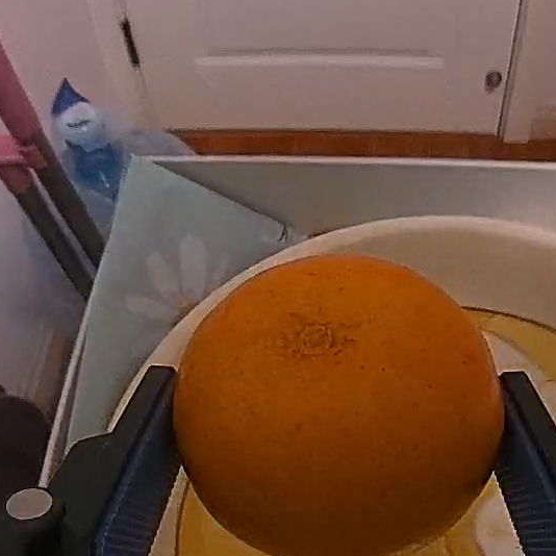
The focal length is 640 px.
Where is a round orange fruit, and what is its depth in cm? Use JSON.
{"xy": [335, 414], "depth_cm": 9.2}
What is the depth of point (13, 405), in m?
0.716
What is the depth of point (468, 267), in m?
0.213
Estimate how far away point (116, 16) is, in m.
1.139
